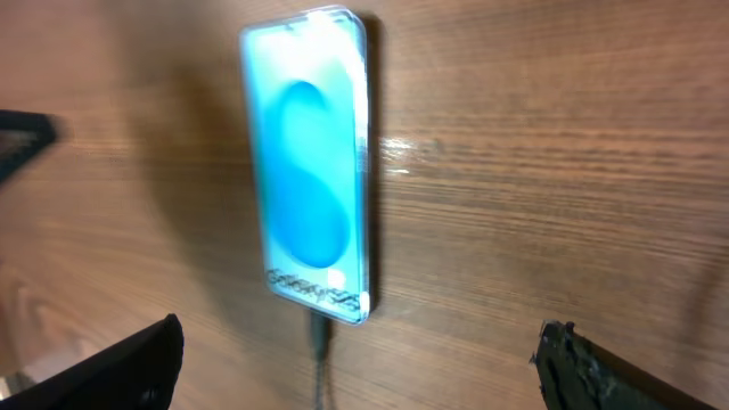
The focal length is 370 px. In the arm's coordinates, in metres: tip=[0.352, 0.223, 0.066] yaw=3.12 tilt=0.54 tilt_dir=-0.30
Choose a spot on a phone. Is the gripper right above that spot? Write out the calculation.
Phone: at (304, 50)
Where the gripper would land: (453, 240)
Gap right in the picture ≈ -0.071 m
Gap up in the picture ≈ 0.079 m
Picture right, in the arm's axes = (cos(yaw), sin(yaw)) = (cos(3.12), sin(3.12)) = (-1.000, 0.022)
Picture up, in the arm's axes = (-sin(yaw), cos(yaw)) = (-0.022, -1.000)
Move = gap right * picture right + gap up * picture up = -0.071 * (-1.000, 0.022) + 0.079 * (-0.022, -1.000) = (0.069, -0.081) m
Target = tip + move = (0.352, 0.223) + (0.069, -0.081) = (0.421, 0.142) m
Length of the move = sqrt(0.069^2 + (-0.081)^2) = 0.106 m
Lined up (within 0.02 m)? 0.106 >= 0.02, so no
